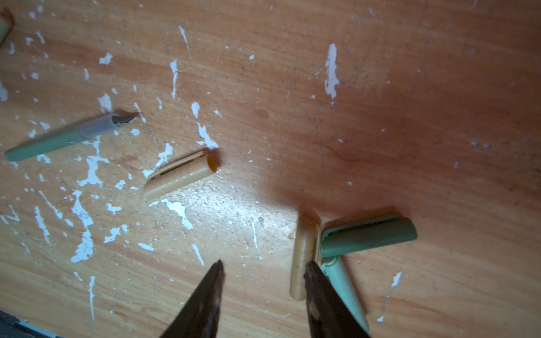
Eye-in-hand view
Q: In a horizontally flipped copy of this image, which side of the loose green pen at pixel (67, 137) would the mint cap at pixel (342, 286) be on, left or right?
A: left
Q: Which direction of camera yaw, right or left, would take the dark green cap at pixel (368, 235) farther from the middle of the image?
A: left
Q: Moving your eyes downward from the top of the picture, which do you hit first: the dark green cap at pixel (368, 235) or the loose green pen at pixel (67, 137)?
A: the loose green pen
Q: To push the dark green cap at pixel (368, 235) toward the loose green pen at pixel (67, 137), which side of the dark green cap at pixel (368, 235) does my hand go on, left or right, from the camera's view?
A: right
